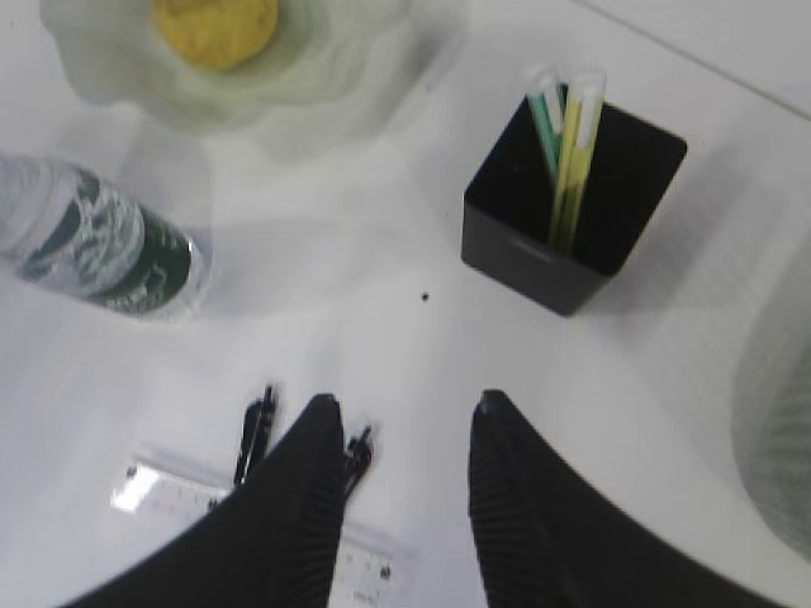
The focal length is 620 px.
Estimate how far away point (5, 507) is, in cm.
36.0
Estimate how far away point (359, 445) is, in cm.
34.1
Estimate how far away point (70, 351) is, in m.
0.380
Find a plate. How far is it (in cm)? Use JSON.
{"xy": [342, 76], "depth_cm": 41.0}
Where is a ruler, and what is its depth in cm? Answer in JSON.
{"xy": [159, 488], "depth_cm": 35.4}
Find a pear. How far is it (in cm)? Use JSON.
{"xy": [216, 28], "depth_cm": 37.2}
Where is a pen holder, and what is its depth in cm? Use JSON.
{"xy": [525, 253], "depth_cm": 28.8}
